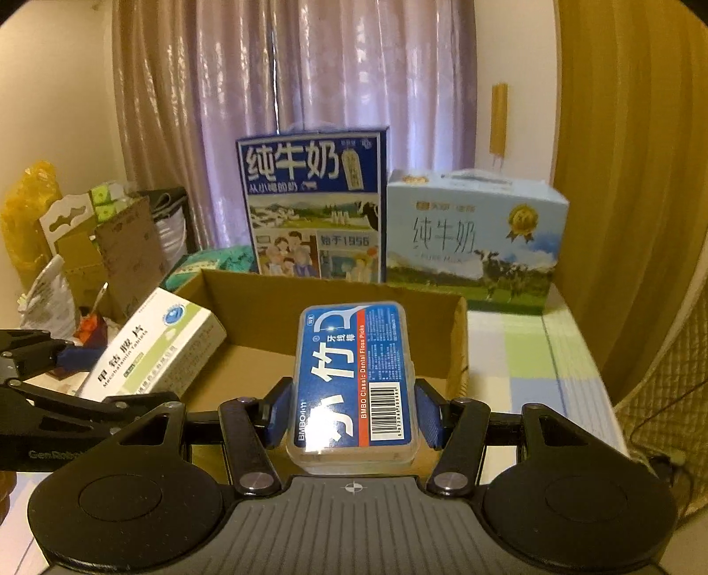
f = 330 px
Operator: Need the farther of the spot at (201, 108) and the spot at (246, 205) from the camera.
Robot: the spot at (201, 108)
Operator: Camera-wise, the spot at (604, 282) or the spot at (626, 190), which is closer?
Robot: the spot at (626, 190)
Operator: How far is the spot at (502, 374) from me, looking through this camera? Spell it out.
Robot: forty centimetres
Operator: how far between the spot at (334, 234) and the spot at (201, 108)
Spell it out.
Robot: one hundred thirty centimetres
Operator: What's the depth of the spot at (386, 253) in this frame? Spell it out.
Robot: fifty centimetres
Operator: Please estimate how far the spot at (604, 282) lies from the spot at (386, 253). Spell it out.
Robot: fifty-one centimetres
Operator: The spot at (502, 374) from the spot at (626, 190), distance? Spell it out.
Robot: forty-seven centimetres
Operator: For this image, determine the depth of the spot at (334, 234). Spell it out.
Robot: fifty centimetres
